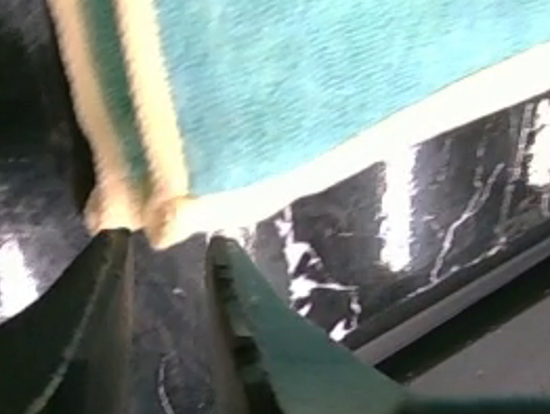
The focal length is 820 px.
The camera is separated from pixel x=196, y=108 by 0.153 metres.
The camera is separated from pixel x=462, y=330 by 0.298 metres.
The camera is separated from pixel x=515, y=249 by 0.287 metres.
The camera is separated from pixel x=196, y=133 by 0.156 metres.
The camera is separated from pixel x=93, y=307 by 0.106 metres.
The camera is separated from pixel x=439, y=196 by 0.242 metres.
